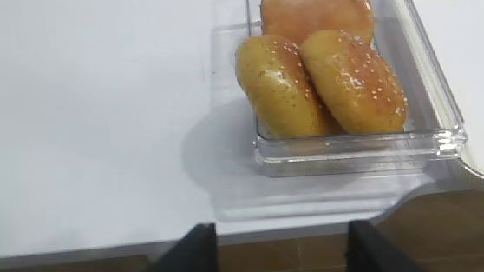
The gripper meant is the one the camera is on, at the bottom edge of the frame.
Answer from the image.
[request] camera image wise should i go up or down to be aiming at the smooth seedless bun at pixel (317, 9)
[reply] Up
[request] How far past the fingertips, in the pointing direction, is the bun bin at pixel (434, 121)? Round it.
[reply] 19 cm
[request] Range to the smooth seedless bun at pixel (317, 9)? Round it.
[reply] 35 cm
